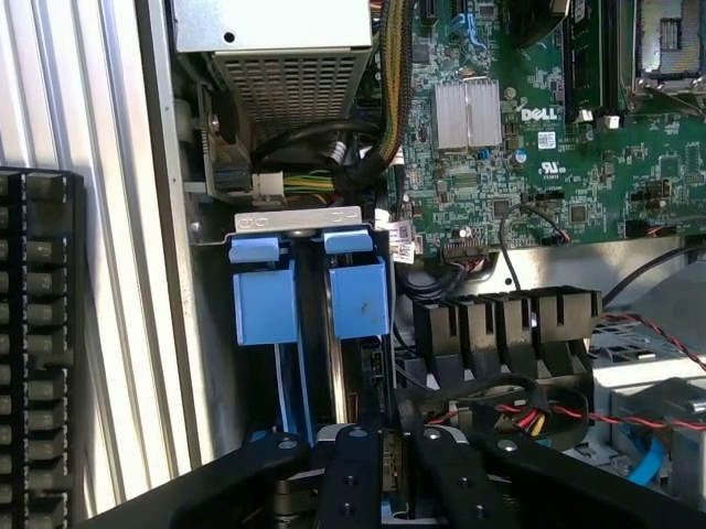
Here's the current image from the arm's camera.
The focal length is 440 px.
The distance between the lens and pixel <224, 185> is 6.5 in.
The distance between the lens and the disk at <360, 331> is 6.3 in.
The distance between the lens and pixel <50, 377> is 10.8 in.
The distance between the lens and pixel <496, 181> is 11.9 in.
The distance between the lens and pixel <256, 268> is 6.2 in.
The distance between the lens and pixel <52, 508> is 11.0 in.
